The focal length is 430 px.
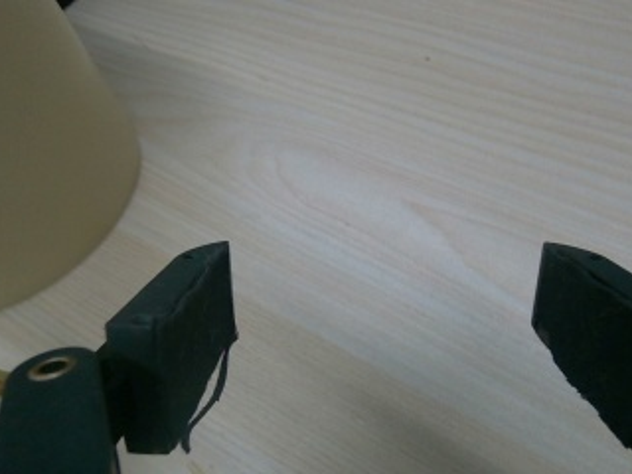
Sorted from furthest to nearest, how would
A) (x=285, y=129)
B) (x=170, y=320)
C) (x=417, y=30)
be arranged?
(x=417, y=30) → (x=285, y=129) → (x=170, y=320)

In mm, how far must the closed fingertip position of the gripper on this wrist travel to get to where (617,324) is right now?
55

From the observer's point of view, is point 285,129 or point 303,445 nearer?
point 303,445

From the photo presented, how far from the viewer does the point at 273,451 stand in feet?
0.47

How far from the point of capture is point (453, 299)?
0.16 m

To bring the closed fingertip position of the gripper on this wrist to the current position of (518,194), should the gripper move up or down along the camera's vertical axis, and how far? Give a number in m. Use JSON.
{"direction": "up", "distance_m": 0.025}

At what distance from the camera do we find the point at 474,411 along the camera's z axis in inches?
5.56

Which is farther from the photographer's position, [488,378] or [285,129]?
[285,129]

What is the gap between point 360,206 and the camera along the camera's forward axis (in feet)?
0.62

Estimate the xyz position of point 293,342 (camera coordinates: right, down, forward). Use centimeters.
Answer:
(-0.8, 4.0, 16.2)

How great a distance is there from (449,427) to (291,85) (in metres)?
0.18

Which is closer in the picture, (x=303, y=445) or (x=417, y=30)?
(x=303, y=445)

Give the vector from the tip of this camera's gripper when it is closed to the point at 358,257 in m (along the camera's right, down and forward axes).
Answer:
(0.001, 0.002, 0.065)

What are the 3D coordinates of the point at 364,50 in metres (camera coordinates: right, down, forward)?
(0.028, -0.106, 0.242)

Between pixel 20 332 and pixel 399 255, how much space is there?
156 mm

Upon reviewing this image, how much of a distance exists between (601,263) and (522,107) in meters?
0.15

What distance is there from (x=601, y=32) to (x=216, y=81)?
0.709ft

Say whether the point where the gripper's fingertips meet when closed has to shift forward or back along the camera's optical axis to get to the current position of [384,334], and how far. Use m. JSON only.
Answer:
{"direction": "forward", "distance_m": 0.047}

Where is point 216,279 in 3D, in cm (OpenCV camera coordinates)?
(-2.0, 0.9, 8.9)

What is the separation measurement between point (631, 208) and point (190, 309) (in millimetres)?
183

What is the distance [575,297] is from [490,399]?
3.04 inches

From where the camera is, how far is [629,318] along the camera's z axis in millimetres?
66

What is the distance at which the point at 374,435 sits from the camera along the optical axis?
142 mm

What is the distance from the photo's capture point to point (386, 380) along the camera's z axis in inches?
5.93

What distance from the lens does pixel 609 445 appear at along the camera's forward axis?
0.13 m

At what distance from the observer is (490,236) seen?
173 mm

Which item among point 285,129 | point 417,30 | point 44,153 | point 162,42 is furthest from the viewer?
point 162,42
